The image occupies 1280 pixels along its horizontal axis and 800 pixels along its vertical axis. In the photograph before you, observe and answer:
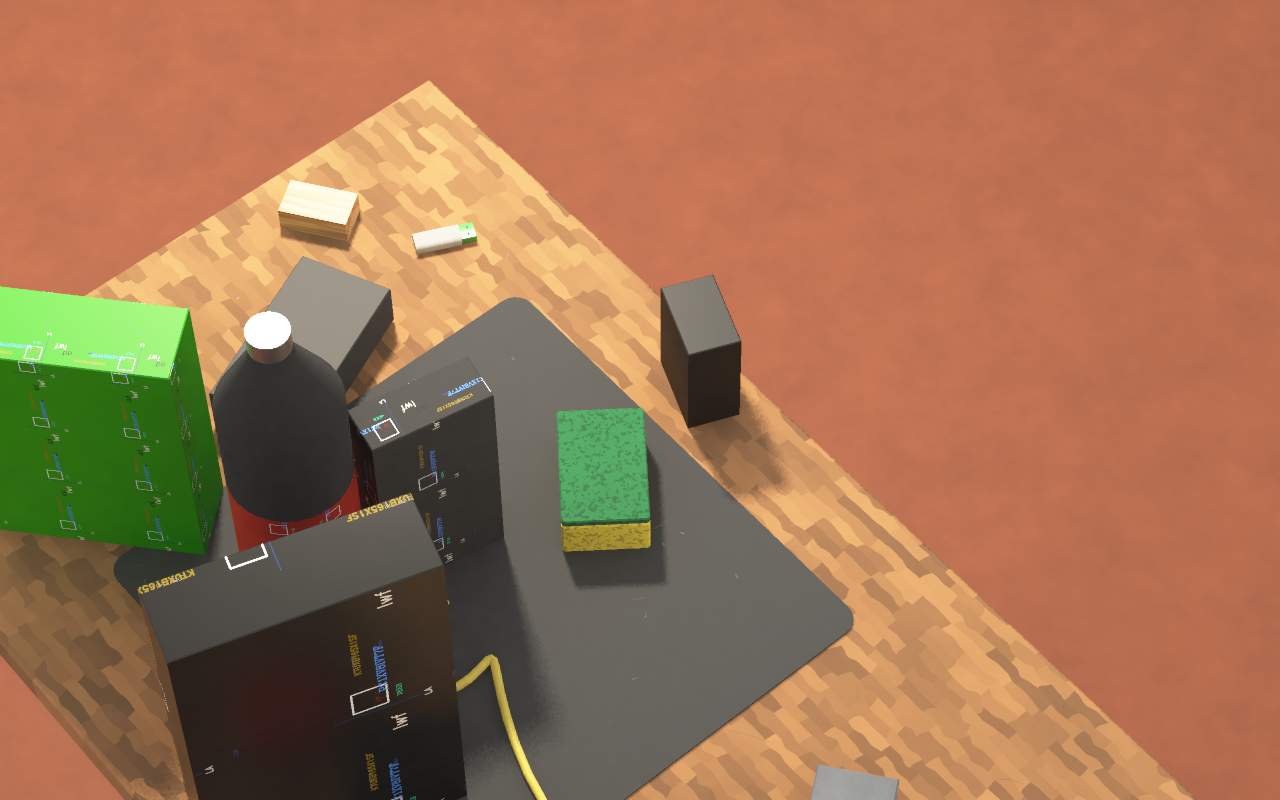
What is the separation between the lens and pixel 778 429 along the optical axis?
8.203 ft

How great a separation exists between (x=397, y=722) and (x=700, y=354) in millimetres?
386

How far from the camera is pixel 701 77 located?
3555 mm

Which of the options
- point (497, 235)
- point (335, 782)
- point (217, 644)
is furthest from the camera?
point (497, 235)

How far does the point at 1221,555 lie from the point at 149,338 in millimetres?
1290

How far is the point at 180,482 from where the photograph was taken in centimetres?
236.3

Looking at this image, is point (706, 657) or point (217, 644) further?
point (706, 657)

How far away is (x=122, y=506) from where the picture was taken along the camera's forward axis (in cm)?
240.0

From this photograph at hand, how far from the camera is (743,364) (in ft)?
10.952

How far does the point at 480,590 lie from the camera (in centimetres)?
241.9

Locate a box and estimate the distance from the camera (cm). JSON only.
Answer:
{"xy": [313, 665], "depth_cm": 211.3}

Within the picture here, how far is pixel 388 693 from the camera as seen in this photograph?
7.136 ft

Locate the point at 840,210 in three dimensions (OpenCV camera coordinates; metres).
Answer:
(0.204, -0.193, 3.450)

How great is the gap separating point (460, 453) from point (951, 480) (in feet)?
3.338

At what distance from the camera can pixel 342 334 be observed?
2.504m

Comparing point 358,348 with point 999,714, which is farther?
point 358,348

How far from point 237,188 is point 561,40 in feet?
1.264

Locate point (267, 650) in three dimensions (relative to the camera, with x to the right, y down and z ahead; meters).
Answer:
(-0.229, 0.154, 2.078)
